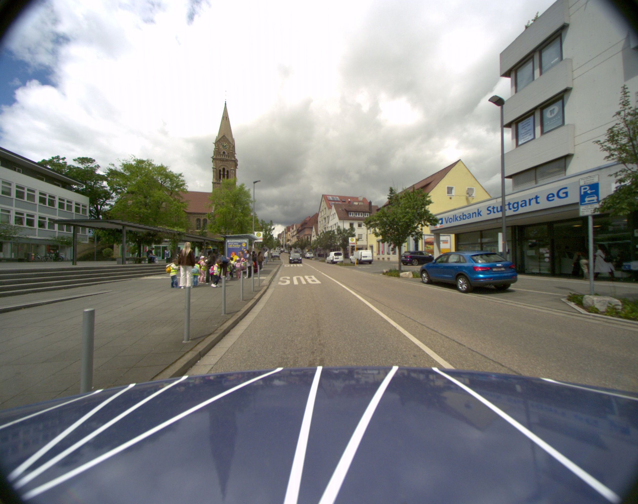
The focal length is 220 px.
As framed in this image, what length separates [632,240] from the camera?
31.9ft

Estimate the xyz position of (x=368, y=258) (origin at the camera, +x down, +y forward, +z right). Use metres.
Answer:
(0.54, 28.55, 6.15)

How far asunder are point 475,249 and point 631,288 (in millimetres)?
10662

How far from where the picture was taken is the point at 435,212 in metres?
27.6

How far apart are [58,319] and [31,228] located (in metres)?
40.3

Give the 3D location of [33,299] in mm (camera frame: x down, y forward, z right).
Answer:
(1388, 6849, -8767)

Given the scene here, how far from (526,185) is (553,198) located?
528 cm

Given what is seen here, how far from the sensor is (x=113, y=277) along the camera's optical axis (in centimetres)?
1062

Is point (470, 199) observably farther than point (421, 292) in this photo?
Yes

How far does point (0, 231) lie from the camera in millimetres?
22097

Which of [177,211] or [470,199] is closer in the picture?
[470,199]

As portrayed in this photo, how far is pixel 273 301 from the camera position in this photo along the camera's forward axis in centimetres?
812

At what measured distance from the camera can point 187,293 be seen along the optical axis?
8.49 m

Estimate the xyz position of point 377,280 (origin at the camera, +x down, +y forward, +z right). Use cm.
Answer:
(162, 1403, 359)

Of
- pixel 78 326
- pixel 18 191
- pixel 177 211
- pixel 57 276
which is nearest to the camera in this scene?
pixel 78 326

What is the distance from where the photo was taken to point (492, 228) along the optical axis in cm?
1457

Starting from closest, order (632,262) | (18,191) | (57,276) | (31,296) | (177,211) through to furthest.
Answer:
1. (31,296)
2. (57,276)
3. (632,262)
4. (18,191)
5. (177,211)

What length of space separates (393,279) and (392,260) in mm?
21313

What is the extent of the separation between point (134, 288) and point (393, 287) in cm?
1161

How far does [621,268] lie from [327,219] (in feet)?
174

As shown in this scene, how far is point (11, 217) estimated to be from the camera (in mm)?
27374

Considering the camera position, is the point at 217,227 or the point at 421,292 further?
the point at 217,227

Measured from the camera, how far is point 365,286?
37.4 ft
